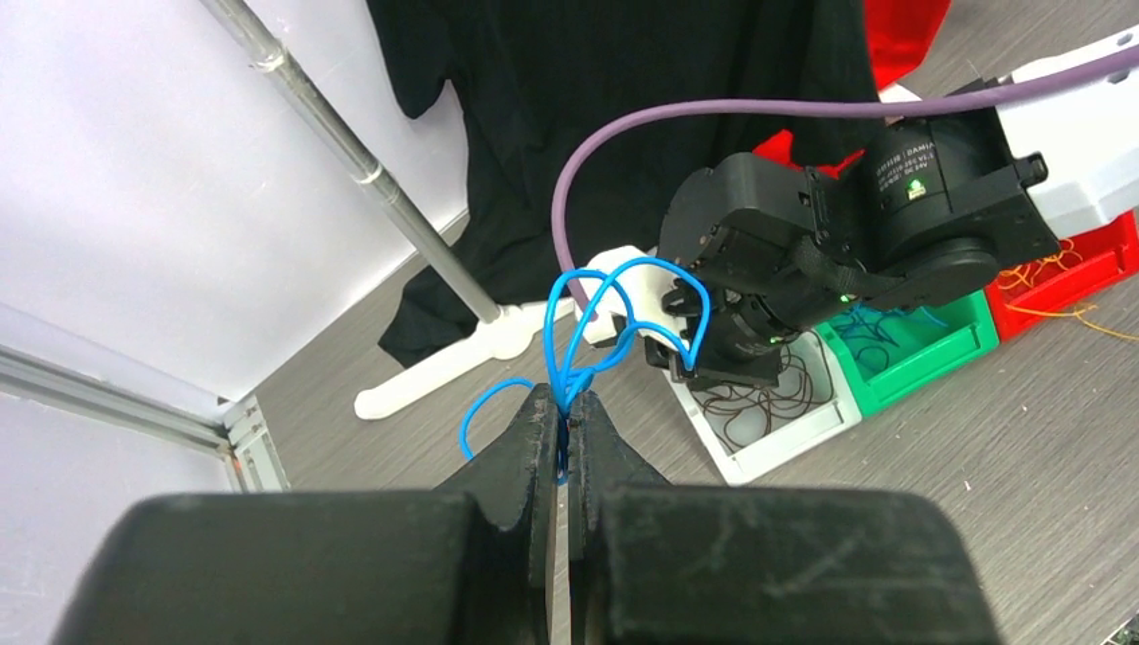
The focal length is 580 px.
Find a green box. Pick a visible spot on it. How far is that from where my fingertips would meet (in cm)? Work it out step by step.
Where the fingertips would meet: at (559, 396), depth ~ 14.9 cm
Green box: at (935, 348), depth ~ 45.4 cm
Ahead = object depth - fingertip depth = 45.4 - 14.9 = 30.5 cm
Right of the fingertips ~ 29.1 cm
Down from the fingertips ~ 0.0 cm
Straight-line distance = sqrt(ahead**2 + right**2 + down**2) = sqrt(30.5**2 + 29.1**2 + 0.0**2) = 42.2 cm
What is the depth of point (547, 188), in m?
0.622
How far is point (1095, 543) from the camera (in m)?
0.404
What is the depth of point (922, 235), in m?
0.253
